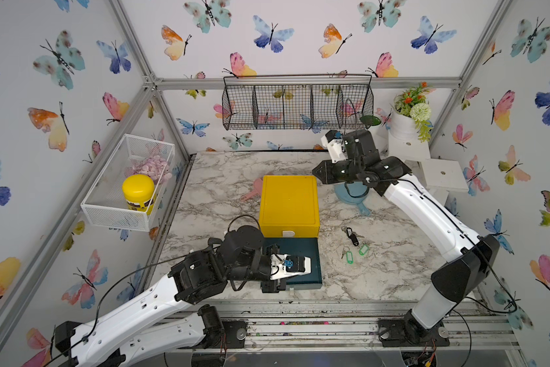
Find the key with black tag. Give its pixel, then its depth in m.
(354, 237), 0.959 m
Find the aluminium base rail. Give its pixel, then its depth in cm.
(273, 326), 78.3 cm
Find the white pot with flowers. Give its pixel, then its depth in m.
(411, 119), 0.867 m
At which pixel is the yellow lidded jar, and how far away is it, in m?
(139, 190), 0.642 m
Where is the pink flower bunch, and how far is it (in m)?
(156, 167), 0.704 m
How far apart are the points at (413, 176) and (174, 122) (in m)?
1.001
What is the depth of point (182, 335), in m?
0.583
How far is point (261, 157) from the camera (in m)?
1.237
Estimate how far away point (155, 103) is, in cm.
99.2
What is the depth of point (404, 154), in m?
0.931
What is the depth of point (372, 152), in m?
0.584
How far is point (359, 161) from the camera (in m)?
0.581
